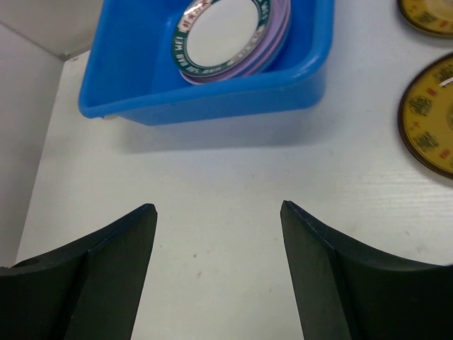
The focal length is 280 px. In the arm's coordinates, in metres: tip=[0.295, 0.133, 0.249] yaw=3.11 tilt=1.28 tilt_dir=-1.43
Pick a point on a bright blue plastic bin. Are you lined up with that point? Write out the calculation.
Bright blue plastic bin: pixel (132, 81)
Going straight down, the gripper lands at: (319, 244)
Error right in the picture ≈ -0.282 m
Error up in the picture ≈ 0.304 m
Picture right, in the arm's axes = (cos(yaw), sin(yaw)) = (cos(3.11), sin(3.11)) = (-1.000, 0.032)
Picture up, in the arm's axes = (-sin(yaw), cos(yaw)) = (-0.032, -1.000)
Move = error right × picture right + error up × picture up = -0.282 × (-1.000, 0.032) + 0.304 × (-0.032, -1.000) = (0.272, -0.313) m
New position = tip + move = (0.295, 0.133) + (0.272, -0.313) = (0.567, -0.180) m
Length of the move = √(0.272² + (-0.313)²) = 0.415 m
Lined up (within 0.02 m)? 0.415 ≥ 0.02, so no
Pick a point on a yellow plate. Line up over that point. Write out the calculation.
Yellow plate: pixel (425, 113)
Going straight down, the gripper lands at: (319, 244)
Error right in the picture ≈ 0.134 m
Error up in the picture ≈ 0.129 m
Picture right, in the arm's axes = (cos(yaw), sin(yaw)) = (cos(3.11), sin(3.11)) = (-1.000, 0.032)
Picture up, in the arm's axes = (-sin(yaw), cos(yaw)) = (-0.032, -1.000)
Move = error right × picture right + error up × picture up = 0.134 × (-1.000, 0.032) + 0.129 × (-0.032, -1.000) = (-0.138, -0.125) m
New position = tip + move = (0.295, 0.133) + (-0.138, -0.125) = (0.157, 0.008) m
Length of the move = √((-0.138)² + (-0.125)²) = 0.186 m
Lined up before moving (within 0.02 m)? 0.186 ≥ 0.02, so no
